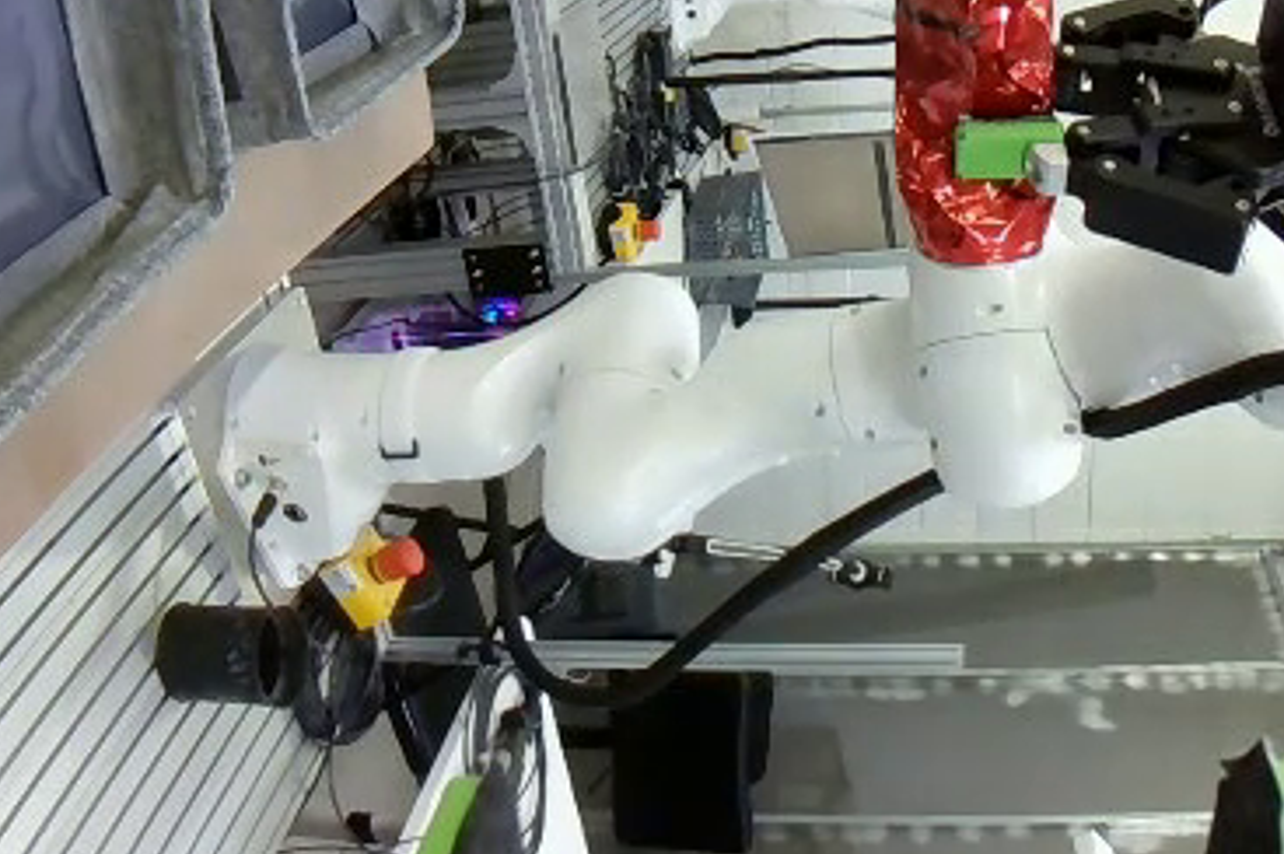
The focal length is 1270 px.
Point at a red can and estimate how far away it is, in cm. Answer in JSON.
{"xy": [974, 5], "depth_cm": 40.4}
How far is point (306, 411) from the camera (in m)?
1.00
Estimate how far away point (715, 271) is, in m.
2.41
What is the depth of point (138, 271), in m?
0.58
